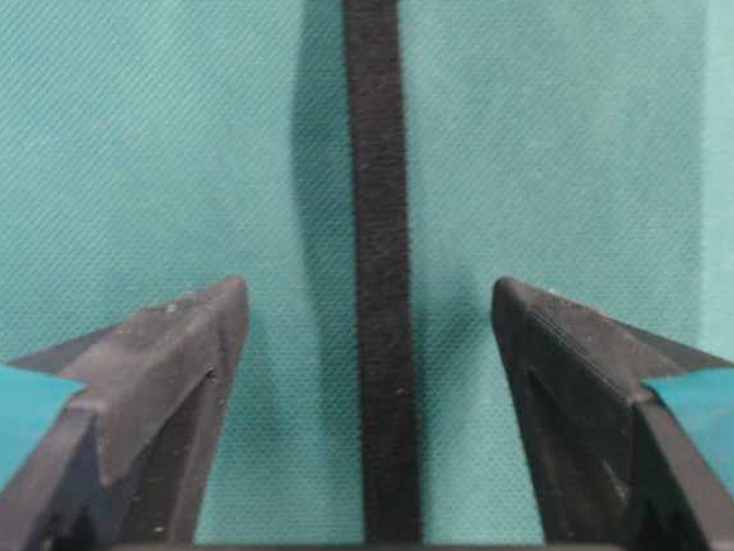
> 11 centimetres: is the strip at pixel (x=381, y=298) farther than that from the camera? True or false?
true
> 30 centimetres: is the surface at (x=189, y=260) farther than that from the camera? True or false?
false
> 10 centimetres: is the surface at (x=259, y=92) farther than that from the camera? True or false?
true
> 30 centimetres: is the surface at (x=367, y=39) farther than that from the camera? True or false?
false
> 6 centimetres: is the surface at (x=282, y=94) farther than that from the camera? True or false?
true
